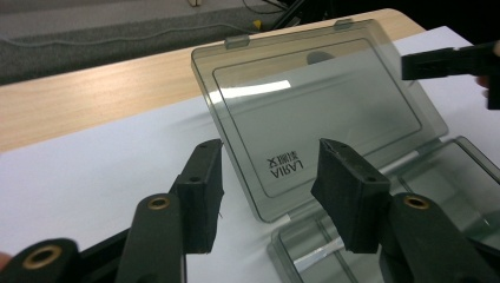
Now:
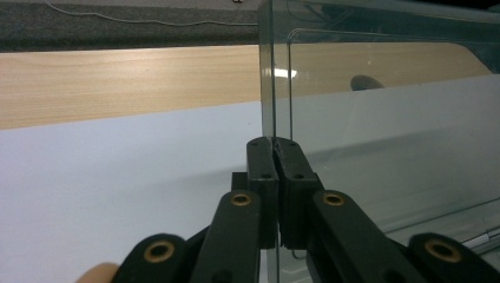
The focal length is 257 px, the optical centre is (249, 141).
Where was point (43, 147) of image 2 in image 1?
[59, 153]
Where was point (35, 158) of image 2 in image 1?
[56, 162]
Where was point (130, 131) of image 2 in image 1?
[128, 128]
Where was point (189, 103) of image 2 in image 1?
[171, 99]
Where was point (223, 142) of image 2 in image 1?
[206, 123]
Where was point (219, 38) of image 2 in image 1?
[185, 43]
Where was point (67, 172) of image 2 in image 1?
[85, 168]
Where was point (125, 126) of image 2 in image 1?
[123, 125]
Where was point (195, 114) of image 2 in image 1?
[178, 106]
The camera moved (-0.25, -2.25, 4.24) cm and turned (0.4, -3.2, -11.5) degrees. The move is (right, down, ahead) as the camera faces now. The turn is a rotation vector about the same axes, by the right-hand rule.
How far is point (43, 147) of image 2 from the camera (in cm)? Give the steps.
In image 1: (59, 153)
Lens distortion: small
Corrected for the turn = (59, 153) rotated by (-0.4, 3.2, 11.5) degrees = (81, 119)
Disparity in x = 81 - 43 = 38 px
Pixels from centre = 81 - 249 = -168 px
Depth = (focal length × move right - pixels from centre × move ahead) / disparity = (257 × (-0.25) - (-168) × 4.24) / 38 = (-64.25 - (-712.32)) / 38 = 648.07 / 38 = 17.1 cm
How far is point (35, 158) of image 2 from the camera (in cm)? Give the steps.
In image 1: (56, 162)
Lens distortion: small
Corrected for the turn = (56, 162) rotated by (-0.4, 3.2, 11.5) degrees = (77, 127)
Disparity in x = 77 - 35 = 42 px
Pixels from centre = 77 - 249 = -172 px
Depth = (focal length × move right - pixels from centre × move ahead) / disparity = (257 × (-0.25) - (-172) × 4.24) / 42 = (-64.25 - (-729.28)) / 42 = 665.03 / 42 = 15.8 cm
